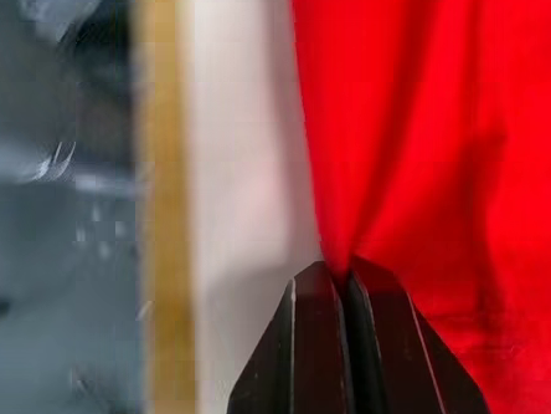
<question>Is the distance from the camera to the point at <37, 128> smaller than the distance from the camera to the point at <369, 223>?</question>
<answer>no</answer>
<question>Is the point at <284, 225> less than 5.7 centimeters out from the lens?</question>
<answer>no</answer>
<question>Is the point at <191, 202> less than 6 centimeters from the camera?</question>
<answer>no</answer>
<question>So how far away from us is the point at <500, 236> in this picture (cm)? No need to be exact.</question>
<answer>10</answer>
